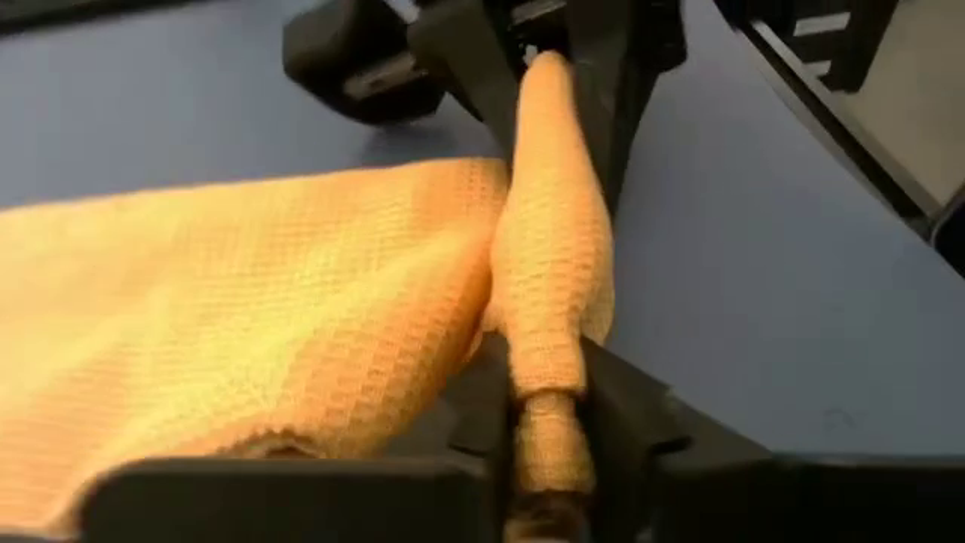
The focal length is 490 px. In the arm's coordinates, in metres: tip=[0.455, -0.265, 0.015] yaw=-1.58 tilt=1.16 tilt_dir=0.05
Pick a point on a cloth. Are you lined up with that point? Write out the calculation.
Cloth: at (246, 319)
Where the gripper would land if lowered vertically: (531, 361)
Error right in the picture ≈ -0.093 m
Error up in the picture ≈ 0.041 m
Picture right, in the arm's axes = (cos(yaw), sin(yaw)) = (cos(-1.58), sin(-1.58)) = (-0.009, -1.000)
Picture up, in the arm's axes = (-sin(yaw), cos(yaw)) = (1.000, -0.009)
Move = error right × picture right + error up × picture up = -0.093 × (-0.009, -1.000) + 0.041 × (1.000, -0.009) = (0.042, 0.093) m
Goal = tip + move = (0.455, -0.265) + (0.042, 0.093) = (0.497, -0.172) m
Distance to move = √(0.042² + 0.093²) = 0.102 m
Lined up (within 0.02 m)? 0.102 ≥ 0.02, so no
